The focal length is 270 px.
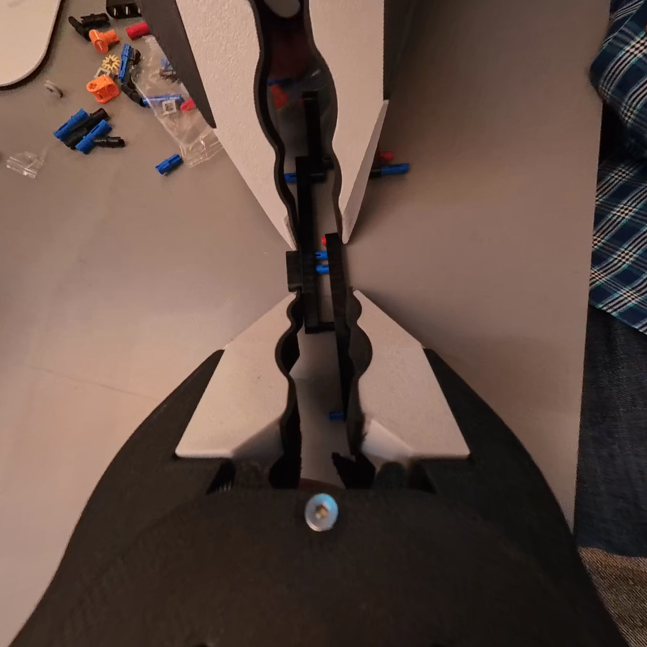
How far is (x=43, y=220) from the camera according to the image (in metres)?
0.17

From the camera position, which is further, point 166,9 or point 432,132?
point 432,132

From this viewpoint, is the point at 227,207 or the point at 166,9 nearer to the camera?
the point at 166,9

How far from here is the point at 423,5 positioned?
17.3 cm

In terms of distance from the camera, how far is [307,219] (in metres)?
0.16

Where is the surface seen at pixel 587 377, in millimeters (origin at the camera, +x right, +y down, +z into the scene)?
(155, 32, 159)

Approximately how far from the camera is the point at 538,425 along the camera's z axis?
0.470 ft

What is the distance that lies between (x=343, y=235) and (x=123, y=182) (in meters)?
0.14

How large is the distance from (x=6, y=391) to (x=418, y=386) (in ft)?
0.72

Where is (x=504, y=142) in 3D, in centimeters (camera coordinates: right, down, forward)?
(10.8, -10.8, 16.1)

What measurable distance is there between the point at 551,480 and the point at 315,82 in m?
0.26

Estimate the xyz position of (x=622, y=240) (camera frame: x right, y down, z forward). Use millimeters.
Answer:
(193, -54, 175)

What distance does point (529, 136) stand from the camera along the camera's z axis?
0.529 ft

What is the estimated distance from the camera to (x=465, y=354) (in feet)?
0.49

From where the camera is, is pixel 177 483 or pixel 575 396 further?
pixel 575 396

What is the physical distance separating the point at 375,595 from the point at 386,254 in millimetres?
144

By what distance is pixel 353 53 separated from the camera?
9.6cm

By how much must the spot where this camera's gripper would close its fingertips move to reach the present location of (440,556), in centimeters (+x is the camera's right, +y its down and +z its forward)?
(1.9, 5.3, -10.8)

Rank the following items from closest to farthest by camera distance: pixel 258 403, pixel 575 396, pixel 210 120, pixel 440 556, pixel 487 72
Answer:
pixel 440 556 < pixel 258 403 < pixel 210 120 < pixel 575 396 < pixel 487 72

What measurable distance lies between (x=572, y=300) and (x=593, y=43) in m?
0.16

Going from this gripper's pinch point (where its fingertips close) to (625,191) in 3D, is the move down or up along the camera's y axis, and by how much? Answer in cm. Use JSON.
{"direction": "up", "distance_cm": 7.1}

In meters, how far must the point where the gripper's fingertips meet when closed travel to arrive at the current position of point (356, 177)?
0.06

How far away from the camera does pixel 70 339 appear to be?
0.512ft

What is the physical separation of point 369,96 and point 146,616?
0.15 metres

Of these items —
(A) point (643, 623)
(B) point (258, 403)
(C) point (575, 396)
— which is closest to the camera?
(B) point (258, 403)

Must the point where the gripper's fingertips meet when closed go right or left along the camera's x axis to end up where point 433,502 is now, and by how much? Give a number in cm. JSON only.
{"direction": "right", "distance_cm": 2.0}

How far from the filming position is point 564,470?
14.0 centimetres
